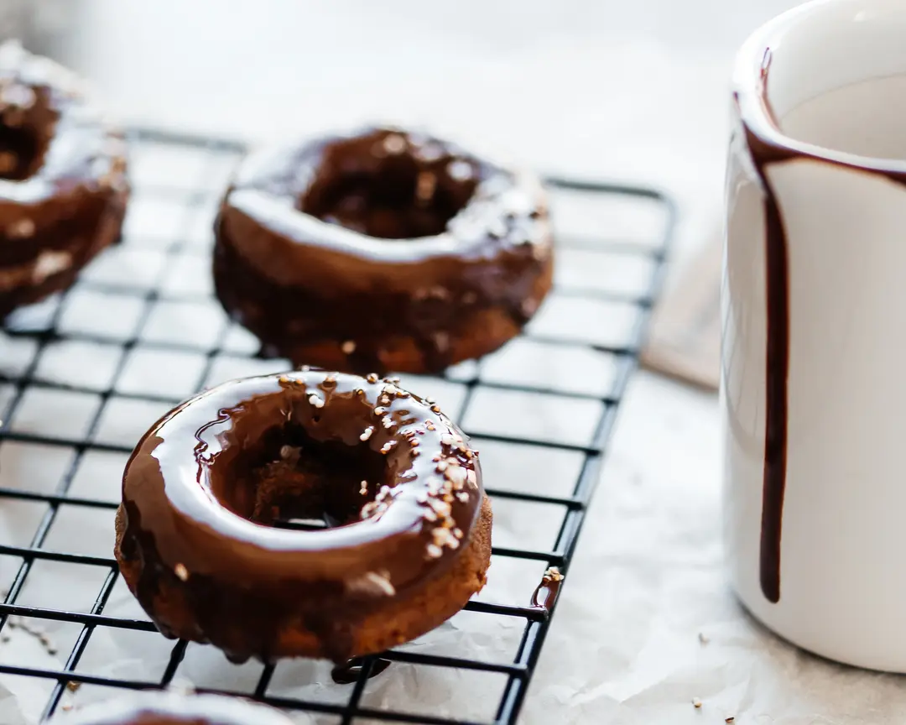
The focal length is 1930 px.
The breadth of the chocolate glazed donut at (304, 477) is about 7.9 cm.
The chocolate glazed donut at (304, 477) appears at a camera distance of 44.3 cm.
